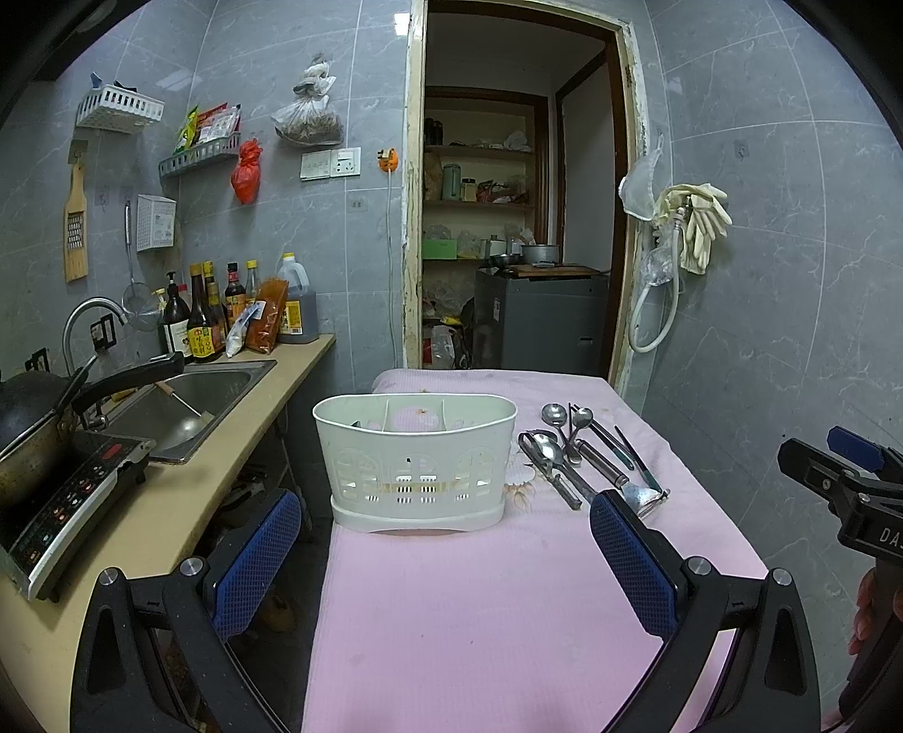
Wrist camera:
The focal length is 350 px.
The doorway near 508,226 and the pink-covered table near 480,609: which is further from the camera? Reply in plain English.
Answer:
Comparing the doorway near 508,226 with the pink-covered table near 480,609, the object at greater depth is the doorway.
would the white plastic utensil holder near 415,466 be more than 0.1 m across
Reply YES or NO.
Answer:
YES.
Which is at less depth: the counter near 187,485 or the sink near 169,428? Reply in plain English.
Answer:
Of the two, the counter near 187,485 and the sink near 169,428, the one nearest the camera is the counter.
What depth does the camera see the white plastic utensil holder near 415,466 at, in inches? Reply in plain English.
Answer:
In camera coordinates, the white plastic utensil holder near 415,466 has a depth of 11.6 in.
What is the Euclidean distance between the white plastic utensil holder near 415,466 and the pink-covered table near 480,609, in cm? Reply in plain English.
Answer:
The 3D distance between the white plastic utensil holder near 415,466 and the pink-covered table near 480,609 comes to 14.0 cm.
